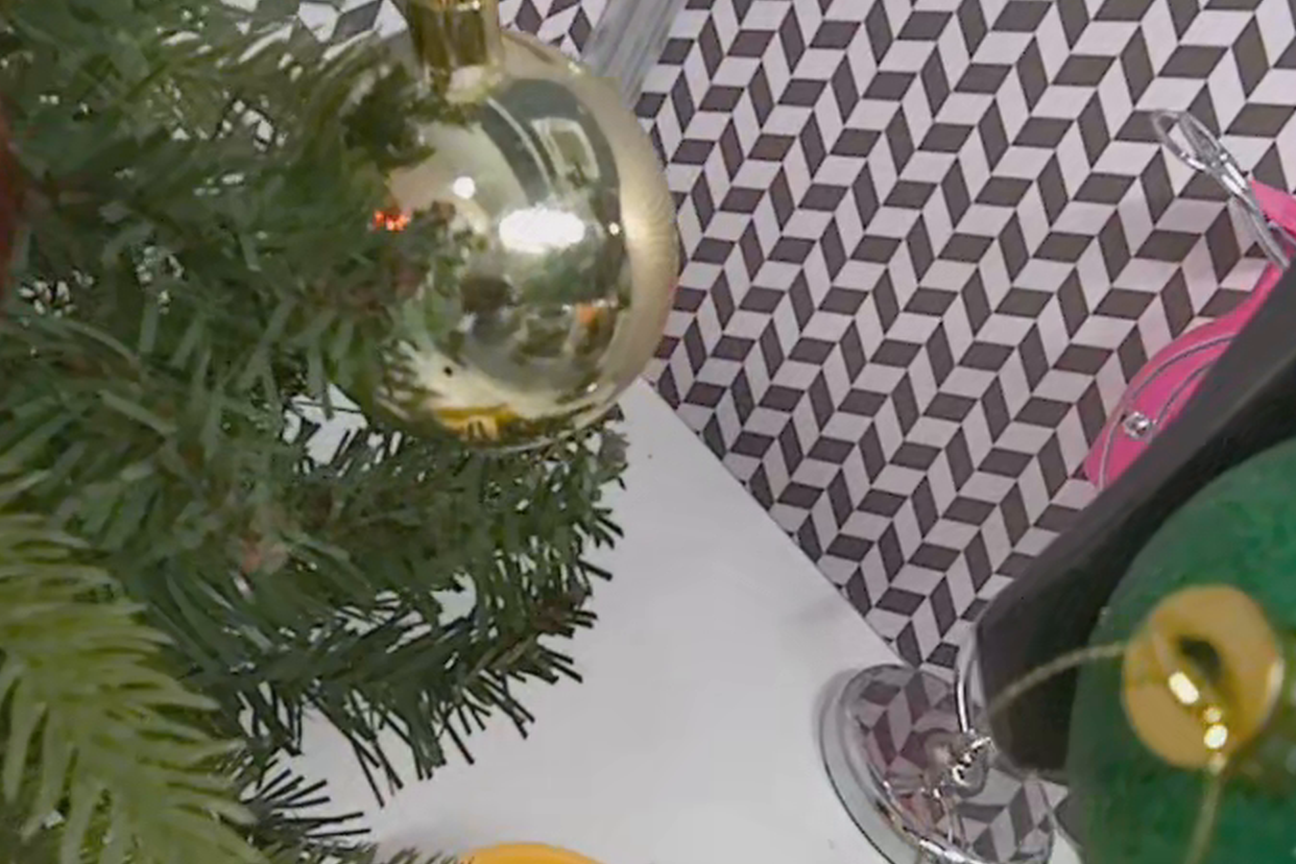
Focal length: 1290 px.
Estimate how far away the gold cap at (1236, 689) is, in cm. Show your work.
Real span ≈ 1.2 cm
Edges: (1177, 767), (1279, 633)
Apparent span = √((1279 − 1177)² + (767 − 633)²) = 168 px
Depth = focal length × real span / apparent span = 1290 × 1.2 / 168 = 9.2 cm
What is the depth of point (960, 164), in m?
0.781
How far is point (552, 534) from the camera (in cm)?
20.2
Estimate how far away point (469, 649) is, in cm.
22.5
